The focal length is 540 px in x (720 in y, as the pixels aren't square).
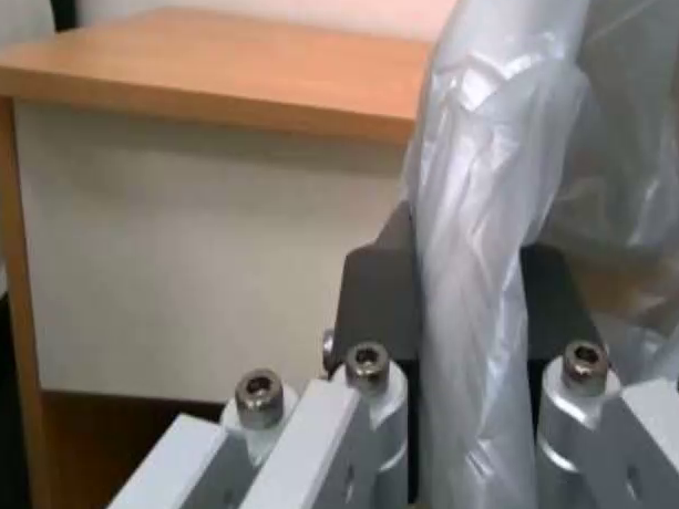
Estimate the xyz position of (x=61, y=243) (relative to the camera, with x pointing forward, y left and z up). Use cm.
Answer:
(34.1, 16.5, 0.5)

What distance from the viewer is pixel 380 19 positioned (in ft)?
1.998

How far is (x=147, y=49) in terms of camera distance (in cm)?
38.2

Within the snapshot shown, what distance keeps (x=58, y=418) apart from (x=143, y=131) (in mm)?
177

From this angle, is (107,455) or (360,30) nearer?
(107,455)

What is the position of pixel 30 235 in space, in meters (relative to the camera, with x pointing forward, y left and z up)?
(0.340, 0.182, 0.009)

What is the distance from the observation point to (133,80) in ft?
0.980

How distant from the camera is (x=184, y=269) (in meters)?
0.345

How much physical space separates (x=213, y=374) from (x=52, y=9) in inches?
15.38

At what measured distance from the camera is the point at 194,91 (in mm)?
293

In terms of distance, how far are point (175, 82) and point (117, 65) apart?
4.2 cm

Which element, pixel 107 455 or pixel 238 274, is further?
pixel 107 455

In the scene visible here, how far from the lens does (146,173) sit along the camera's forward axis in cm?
32.6

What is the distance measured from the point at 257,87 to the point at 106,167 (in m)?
0.095

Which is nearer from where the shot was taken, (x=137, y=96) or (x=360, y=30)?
(x=137, y=96)

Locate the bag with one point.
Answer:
(484,273)

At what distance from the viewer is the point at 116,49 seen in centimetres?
36.9

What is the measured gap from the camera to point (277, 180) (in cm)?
32.6
